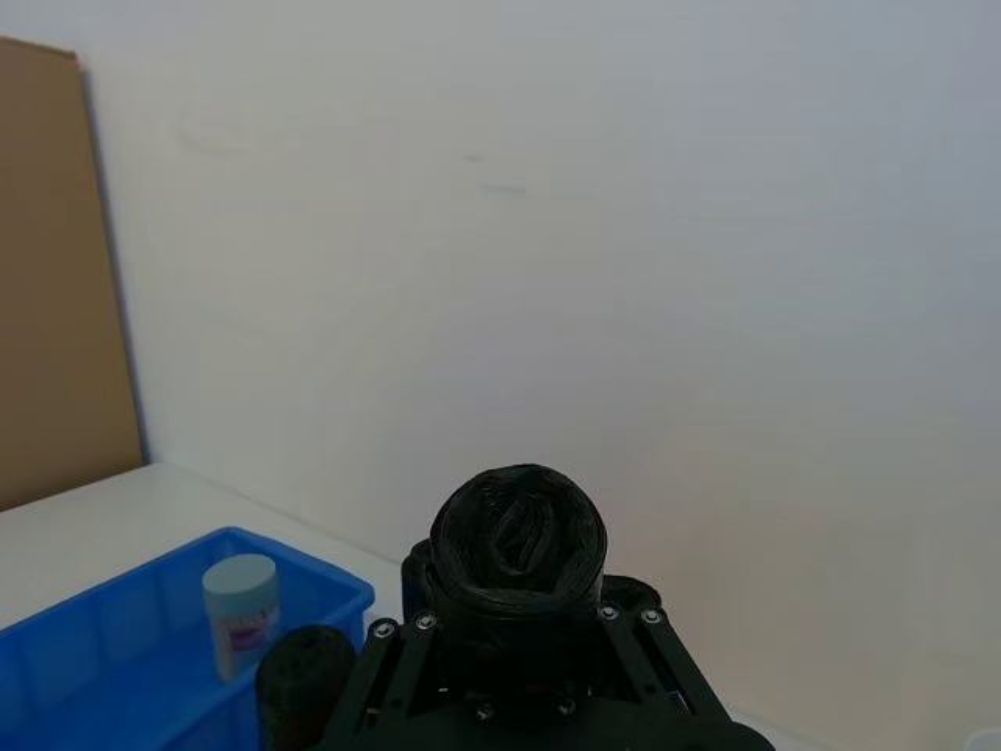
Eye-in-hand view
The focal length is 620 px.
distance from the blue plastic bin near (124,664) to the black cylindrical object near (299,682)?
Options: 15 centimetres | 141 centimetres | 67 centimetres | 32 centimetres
32 centimetres
